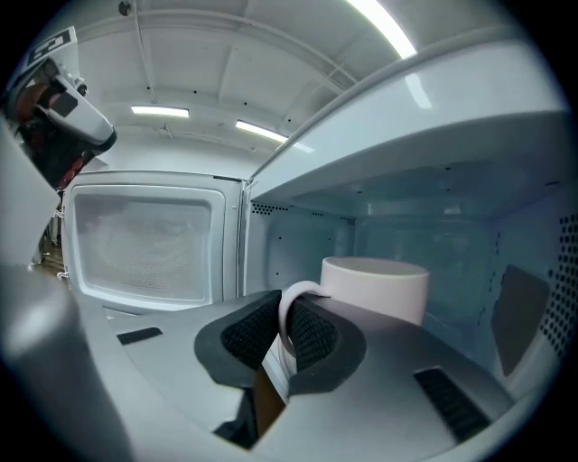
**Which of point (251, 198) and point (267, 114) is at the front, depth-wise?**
Point (251, 198)

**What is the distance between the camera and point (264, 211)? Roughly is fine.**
About 0.2 m

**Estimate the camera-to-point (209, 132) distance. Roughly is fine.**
About 2.8 m

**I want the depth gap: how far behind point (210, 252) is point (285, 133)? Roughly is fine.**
About 2.8 m

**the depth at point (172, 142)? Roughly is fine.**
About 2.7 m

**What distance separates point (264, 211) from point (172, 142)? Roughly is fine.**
About 4.6 m

